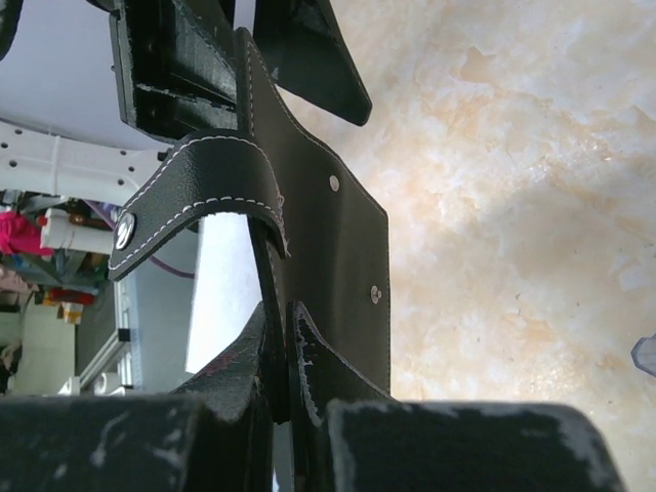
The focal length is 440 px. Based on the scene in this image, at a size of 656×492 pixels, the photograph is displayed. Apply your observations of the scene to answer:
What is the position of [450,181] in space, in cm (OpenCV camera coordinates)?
(10.7, -5.6, 40.0)

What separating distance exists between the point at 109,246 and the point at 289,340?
1.04 m

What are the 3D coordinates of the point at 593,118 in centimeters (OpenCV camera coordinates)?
(18.5, -8.9, 32.2)

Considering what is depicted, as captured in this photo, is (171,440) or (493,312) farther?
(493,312)

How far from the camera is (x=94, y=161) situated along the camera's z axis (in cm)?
45.1

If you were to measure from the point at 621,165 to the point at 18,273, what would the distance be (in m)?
3.89

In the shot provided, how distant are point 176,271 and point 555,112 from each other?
24.39 inches

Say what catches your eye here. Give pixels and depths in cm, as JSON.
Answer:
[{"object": "holder", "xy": [327, 236], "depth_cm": 15.9}]

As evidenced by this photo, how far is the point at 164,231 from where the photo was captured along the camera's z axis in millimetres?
100

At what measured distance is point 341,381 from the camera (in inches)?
3.27

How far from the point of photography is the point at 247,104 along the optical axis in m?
0.13

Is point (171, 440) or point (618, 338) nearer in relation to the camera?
point (171, 440)

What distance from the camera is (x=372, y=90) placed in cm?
49.0

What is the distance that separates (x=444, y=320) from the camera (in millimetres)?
382

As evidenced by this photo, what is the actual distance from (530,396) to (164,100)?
305mm

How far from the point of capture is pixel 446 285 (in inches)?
15.17

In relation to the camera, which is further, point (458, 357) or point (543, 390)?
point (458, 357)

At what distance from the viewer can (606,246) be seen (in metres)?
0.30
